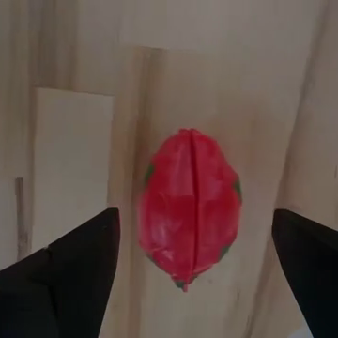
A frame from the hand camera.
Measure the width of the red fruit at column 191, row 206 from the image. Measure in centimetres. 5 centimetres
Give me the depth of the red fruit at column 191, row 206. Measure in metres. 0.12 metres
